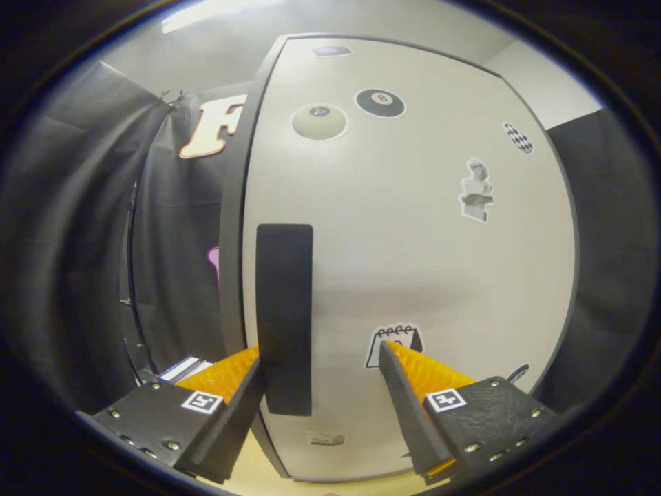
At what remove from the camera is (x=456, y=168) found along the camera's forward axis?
5.67 inches

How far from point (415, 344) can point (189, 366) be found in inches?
20.70

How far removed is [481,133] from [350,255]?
0.183 metres

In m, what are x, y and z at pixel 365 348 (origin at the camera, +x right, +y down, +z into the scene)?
(0.023, 0.076, 0.134)

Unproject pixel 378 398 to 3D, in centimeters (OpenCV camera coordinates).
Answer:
(3.6, 12.9, 13.1)

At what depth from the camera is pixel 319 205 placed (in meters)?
0.139

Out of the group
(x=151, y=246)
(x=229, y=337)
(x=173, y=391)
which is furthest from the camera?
(x=151, y=246)

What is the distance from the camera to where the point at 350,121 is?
0.480 feet

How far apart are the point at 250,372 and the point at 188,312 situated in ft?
2.026

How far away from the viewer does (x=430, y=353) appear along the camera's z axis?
135mm

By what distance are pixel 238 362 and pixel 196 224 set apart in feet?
1.973

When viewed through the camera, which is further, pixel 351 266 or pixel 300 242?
pixel 351 266

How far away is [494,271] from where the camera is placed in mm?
140

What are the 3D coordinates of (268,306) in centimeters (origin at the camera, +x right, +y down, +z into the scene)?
(-3.1, 3.3, 10.4)

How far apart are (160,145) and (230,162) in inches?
32.10

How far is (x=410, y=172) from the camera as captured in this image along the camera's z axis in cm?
14.3

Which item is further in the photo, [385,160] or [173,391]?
[385,160]

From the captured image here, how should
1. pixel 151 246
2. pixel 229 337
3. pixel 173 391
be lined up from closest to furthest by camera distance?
pixel 173 391, pixel 229 337, pixel 151 246

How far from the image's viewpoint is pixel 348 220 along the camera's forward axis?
13.9cm

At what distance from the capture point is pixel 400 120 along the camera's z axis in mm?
147

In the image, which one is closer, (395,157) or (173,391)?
(173,391)

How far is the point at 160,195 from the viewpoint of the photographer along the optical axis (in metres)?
0.573

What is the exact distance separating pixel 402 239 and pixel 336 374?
113 mm
